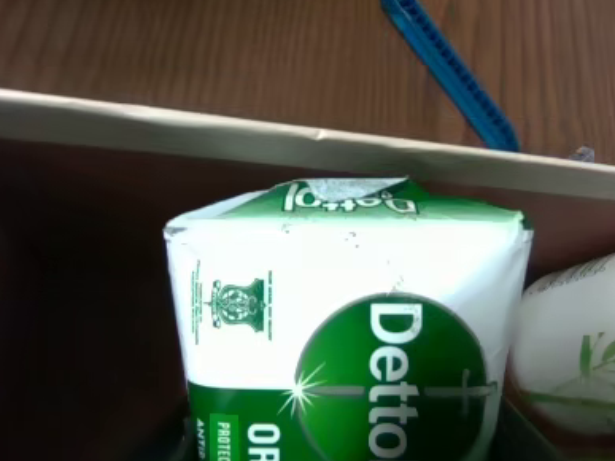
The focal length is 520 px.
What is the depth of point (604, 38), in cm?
26.1
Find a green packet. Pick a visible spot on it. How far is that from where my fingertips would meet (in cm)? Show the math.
Where the fingertips would meet: at (346, 436), depth ≈ 9.5 cm
Green packet: at (347, 278), depth ≈ 6.9 cm
Ahead = object depth - fingertip depth = 6.9 - 9.5 = -2.6 cm
Right of the fingertips ≈ 0.0 cm
Down from the fingertips ≈ -3.1 cm
Distance = √(ahead² + right² + down²) = √((-2.6)² + 0.0² + (-3.1)²) = 4.0 cm
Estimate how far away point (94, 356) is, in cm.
14.4
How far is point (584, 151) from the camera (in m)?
0.231
